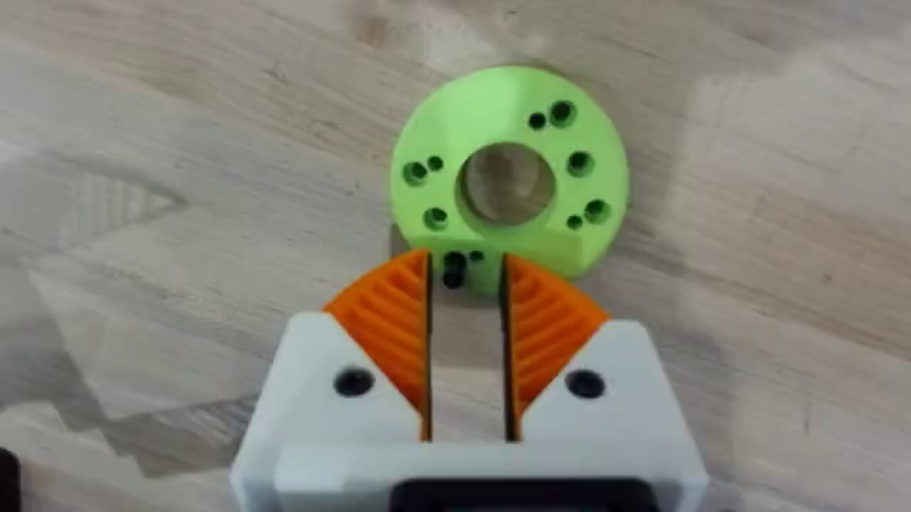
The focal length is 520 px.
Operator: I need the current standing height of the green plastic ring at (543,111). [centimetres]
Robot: The green plastic ring at (543,111) rises 2.1 cm from the table.
